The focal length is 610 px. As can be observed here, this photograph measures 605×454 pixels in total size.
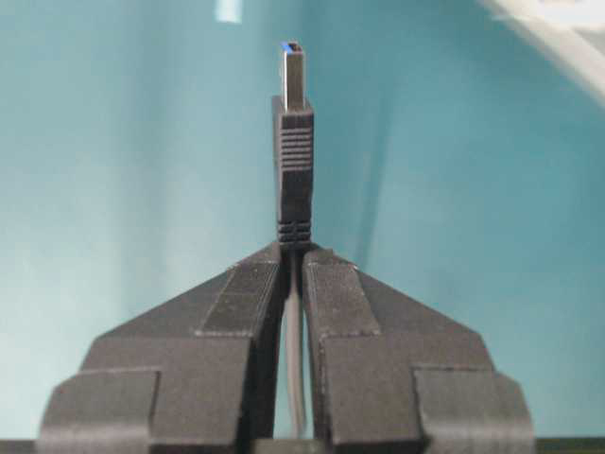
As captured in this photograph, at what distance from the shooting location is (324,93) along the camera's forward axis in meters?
0.24

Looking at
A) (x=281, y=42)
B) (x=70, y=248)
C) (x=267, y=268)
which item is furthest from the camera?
(x=70, y=248)

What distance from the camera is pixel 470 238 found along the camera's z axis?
26.2 cm

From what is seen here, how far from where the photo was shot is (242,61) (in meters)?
0.23

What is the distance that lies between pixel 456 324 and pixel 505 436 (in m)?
0.02

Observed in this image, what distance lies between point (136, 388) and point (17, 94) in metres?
0.20

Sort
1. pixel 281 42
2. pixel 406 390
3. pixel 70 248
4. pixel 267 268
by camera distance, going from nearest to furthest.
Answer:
1. pixel 406 390
2. pixel 267 268
3. pixel 281 42
4. pixel 70 248

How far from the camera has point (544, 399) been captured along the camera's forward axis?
293 mm

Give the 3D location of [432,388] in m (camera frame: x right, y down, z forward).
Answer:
(0.017, 0.019, 0.078)

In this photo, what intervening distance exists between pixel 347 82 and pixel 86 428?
0.18m

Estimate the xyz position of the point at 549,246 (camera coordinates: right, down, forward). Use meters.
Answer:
(0.107, 0.004, 0.264)

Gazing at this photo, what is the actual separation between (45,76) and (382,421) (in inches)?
8.20

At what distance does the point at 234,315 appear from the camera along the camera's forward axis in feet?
0.33

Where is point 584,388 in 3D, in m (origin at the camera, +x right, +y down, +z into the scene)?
(0.135, 0.072, 0.290)

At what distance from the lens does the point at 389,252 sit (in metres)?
0.27

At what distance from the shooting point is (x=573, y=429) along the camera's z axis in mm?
299

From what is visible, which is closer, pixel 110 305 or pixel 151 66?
pixel 151 66

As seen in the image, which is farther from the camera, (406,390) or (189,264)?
(189,264)

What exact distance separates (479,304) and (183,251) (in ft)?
0.43

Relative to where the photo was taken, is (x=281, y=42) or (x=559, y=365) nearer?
(x=281, y=42)

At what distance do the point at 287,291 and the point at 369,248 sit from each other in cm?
12.5

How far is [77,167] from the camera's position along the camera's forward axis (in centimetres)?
25.0

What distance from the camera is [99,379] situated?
0.08 meters
